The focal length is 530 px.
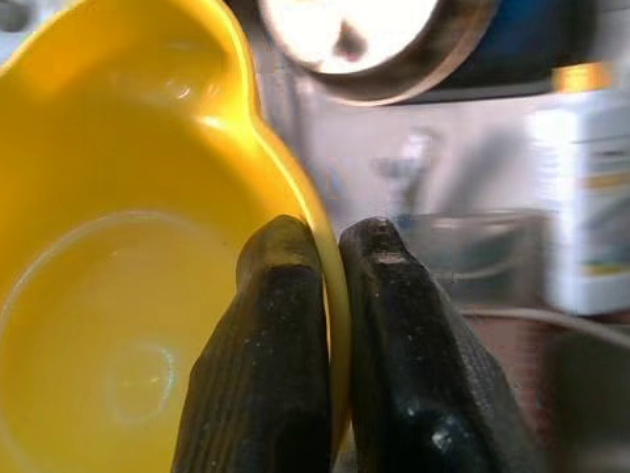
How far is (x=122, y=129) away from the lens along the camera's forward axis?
136 millimetres

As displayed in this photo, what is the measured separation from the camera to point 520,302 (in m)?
0.516

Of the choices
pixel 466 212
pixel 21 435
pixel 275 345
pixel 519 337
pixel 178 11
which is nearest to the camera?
pixel 275 345

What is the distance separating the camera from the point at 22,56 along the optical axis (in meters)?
0.119

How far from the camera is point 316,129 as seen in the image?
64.7 centimetres

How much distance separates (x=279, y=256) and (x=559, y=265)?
49.0 centimetres

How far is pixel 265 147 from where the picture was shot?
9.5 centimetres

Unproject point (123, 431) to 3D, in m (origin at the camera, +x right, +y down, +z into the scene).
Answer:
(-0.050, 0.050, 0.135)

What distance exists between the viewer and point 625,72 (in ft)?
1.731

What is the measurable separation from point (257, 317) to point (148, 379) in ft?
0.276

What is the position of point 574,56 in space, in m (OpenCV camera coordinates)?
(0.243, -0.169, 0.501)

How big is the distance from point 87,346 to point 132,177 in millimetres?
48

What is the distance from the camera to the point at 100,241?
0.480 ft

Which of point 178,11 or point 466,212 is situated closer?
point 178,11

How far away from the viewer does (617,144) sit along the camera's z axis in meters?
0.466

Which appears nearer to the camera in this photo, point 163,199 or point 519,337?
point 163,199

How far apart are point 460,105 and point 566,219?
17.2cm

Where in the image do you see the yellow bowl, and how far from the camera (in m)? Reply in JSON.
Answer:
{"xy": [89, 340], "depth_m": 0.142}
